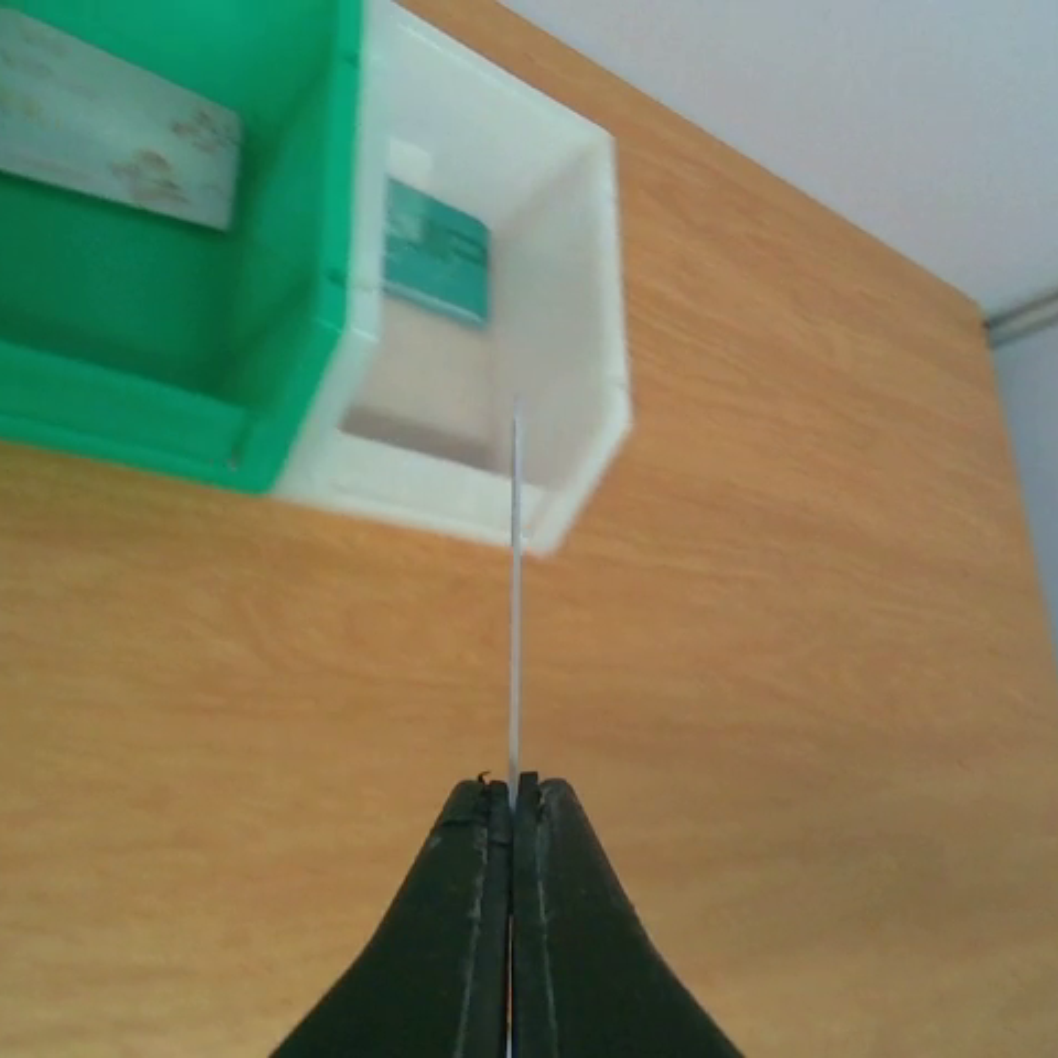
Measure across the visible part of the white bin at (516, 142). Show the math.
Actual size ≈ 18.5 cm
Edge pixels: (439, 529), (524, 83)
Size in pixels = √((524 − 439)² + (529 − 83)²) = 454 px
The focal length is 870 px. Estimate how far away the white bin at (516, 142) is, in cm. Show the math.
Distance = focal length × actual size / size in pixels = 870 × 18.5 / 454 = 35.5 cm
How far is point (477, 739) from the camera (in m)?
0.34
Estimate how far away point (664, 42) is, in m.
0.51
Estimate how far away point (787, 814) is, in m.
0.45
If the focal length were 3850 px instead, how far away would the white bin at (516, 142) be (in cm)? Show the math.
Distance = focal length × actual size / size in pixels = 3850 × 18.5 / 454 = 156.9 cm
